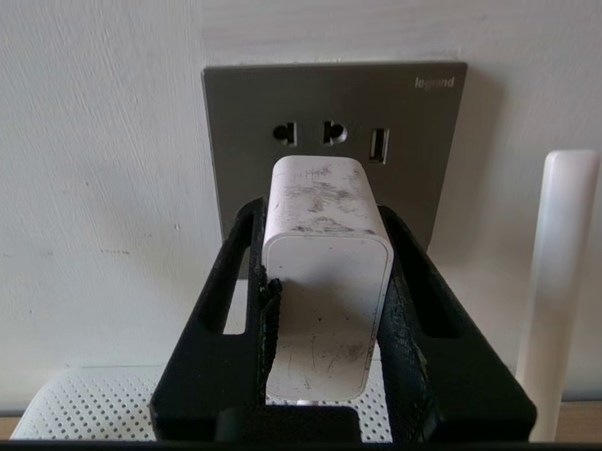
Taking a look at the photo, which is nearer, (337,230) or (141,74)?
(337,230)

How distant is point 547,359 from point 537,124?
0.085m

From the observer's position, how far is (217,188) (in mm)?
153

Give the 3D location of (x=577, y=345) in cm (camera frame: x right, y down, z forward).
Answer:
(14.9, 6.5, 22.5)

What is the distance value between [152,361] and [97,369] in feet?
0.098

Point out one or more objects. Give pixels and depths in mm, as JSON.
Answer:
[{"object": "white router", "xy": [87, 407], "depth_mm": 191}, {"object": "upright antenna", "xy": [561, 275], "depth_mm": 125}, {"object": "dark grey wall socket", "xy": [334, 118], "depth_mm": 141}, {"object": "adapter", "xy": [326, 264], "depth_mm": 92}]

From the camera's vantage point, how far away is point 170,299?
189 mm

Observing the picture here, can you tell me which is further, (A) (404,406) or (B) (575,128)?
(B) (575,128)

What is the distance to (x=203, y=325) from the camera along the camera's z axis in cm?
7.8

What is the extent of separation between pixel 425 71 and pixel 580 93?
0.062m

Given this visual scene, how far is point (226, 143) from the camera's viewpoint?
5.67 inches

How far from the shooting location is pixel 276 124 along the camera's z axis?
5.55 inches

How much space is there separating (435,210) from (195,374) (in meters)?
0.123

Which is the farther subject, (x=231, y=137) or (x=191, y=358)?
(x=231, y=137)

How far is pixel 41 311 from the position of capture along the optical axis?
0.617 feet

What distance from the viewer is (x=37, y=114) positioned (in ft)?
0.463

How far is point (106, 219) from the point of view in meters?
0.165

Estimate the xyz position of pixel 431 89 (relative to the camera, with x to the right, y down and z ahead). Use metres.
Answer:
(0.044, -0.046, 0.139)
